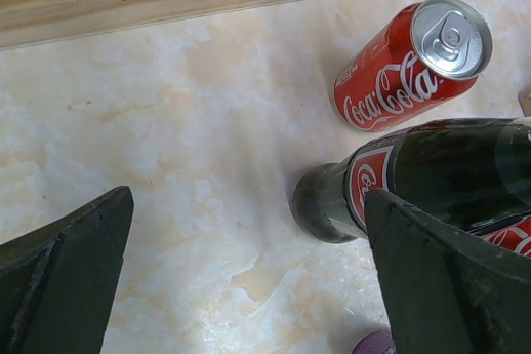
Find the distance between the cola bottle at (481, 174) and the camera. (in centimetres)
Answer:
14.1
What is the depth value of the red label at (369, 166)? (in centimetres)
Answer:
19.5
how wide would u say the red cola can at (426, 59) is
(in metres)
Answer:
0.060
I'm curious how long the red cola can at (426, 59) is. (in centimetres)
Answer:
11.8
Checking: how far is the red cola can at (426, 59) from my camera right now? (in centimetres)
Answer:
23.2
